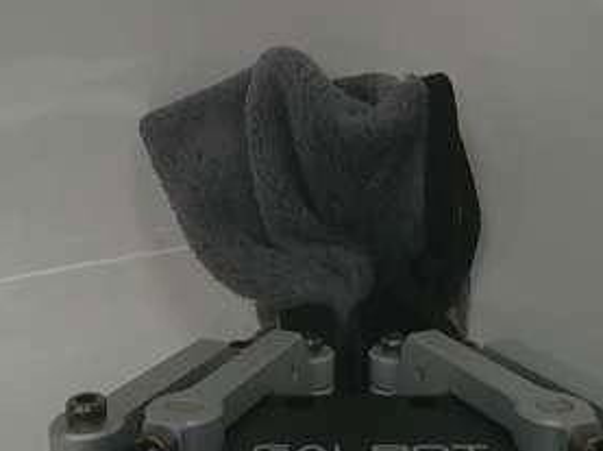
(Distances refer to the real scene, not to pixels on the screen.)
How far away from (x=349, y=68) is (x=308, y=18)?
1.6 centimetres

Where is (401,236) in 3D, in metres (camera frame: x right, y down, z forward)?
(0.022, 0.002, 0.191)

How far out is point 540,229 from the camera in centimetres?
19.3

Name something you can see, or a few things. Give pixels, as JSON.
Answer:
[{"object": "dark grey towel", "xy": [314, 168]}]

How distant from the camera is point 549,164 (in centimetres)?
19.0

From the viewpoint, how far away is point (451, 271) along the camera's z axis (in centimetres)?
19.1

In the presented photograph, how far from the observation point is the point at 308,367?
0.160 metres

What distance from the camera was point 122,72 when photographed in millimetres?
219

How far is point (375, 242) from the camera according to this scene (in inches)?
7.50

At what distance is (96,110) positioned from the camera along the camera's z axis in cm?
22.6

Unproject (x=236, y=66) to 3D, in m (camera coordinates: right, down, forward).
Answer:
(-0.017, -0.041, 0.212)

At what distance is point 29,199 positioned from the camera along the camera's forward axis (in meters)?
0.244
